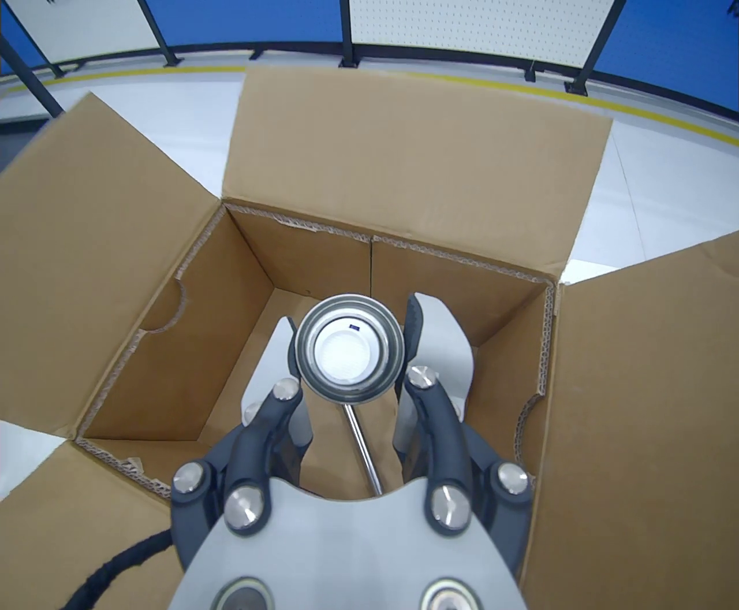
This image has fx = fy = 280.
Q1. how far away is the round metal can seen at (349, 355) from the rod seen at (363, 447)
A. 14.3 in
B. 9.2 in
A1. B

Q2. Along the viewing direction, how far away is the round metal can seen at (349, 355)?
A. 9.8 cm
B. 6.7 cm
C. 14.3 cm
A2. A

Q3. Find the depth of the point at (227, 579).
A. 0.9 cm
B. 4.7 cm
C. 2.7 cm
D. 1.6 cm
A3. B

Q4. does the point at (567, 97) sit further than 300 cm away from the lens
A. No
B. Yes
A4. A

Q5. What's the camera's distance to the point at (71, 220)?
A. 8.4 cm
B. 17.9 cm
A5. B

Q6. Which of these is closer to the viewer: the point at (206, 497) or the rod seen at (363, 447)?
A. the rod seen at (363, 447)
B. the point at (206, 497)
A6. B

